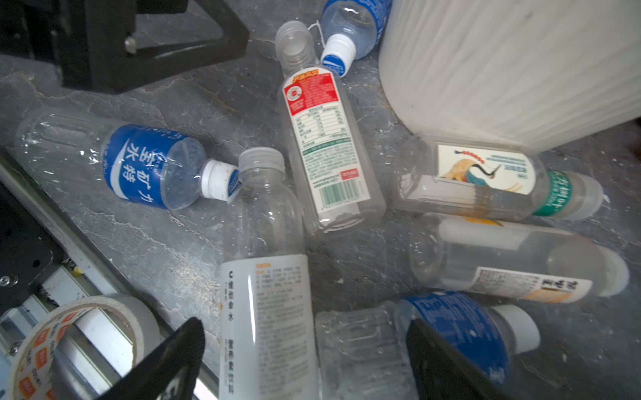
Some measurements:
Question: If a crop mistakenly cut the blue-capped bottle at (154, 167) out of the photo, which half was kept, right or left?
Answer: Right.

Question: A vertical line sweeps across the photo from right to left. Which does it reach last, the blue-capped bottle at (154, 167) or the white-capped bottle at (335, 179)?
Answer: The blue-capped bottle.

